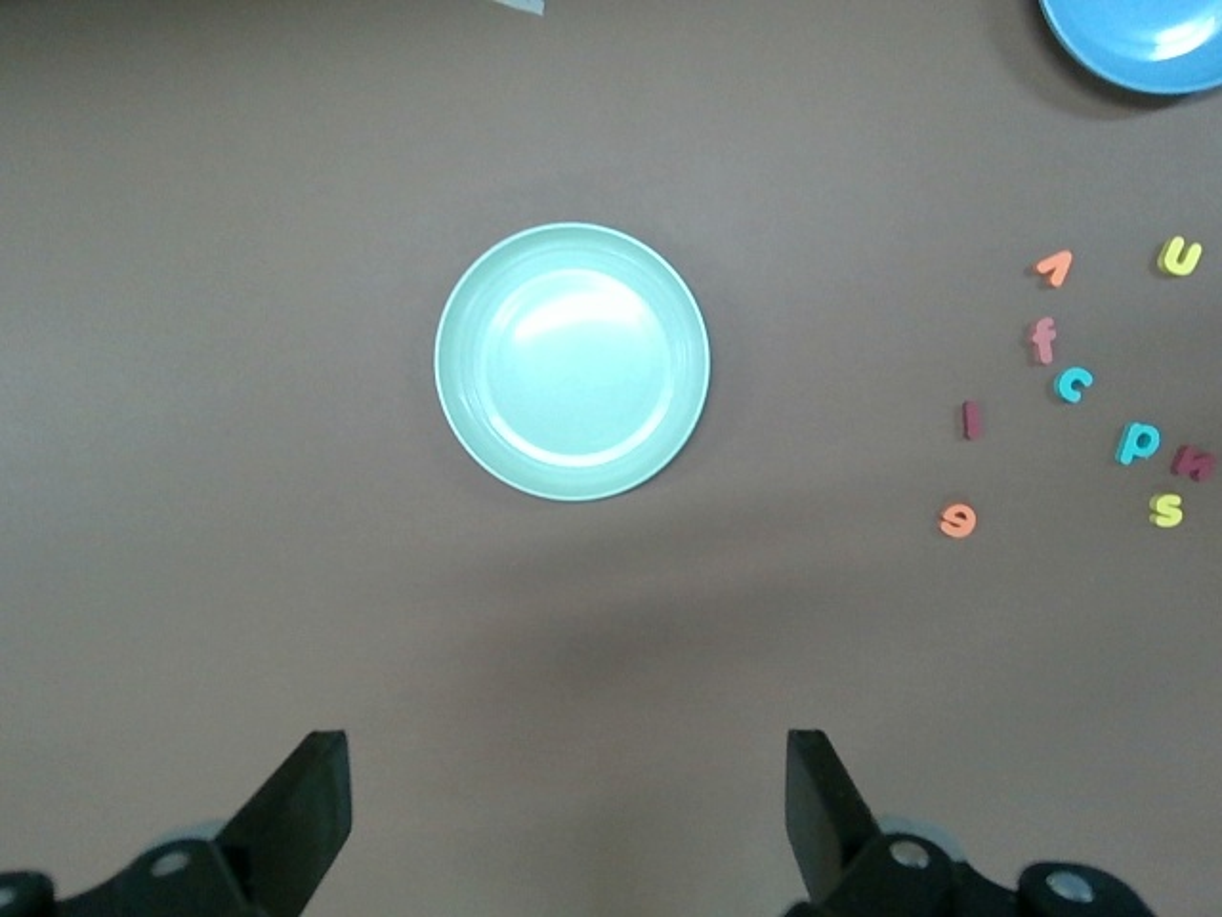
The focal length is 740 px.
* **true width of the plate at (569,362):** 19.7 centimetres.
